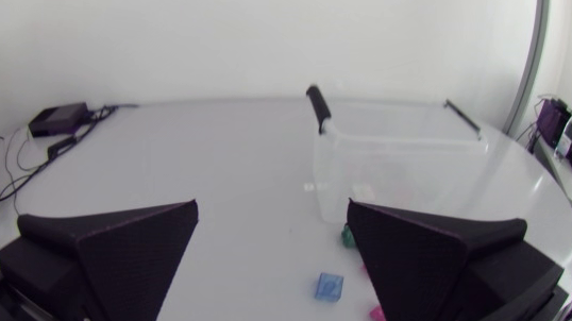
From where the picture was taken, pixel column 288, row 83 is about 71.2 centimeters away.
A straight line from pixel column 302, row 77 to pixel column 269, row 273 would be 57.6 centimeters long.
The depth at pixel column 250, row 271 is 30.9 centimeters.
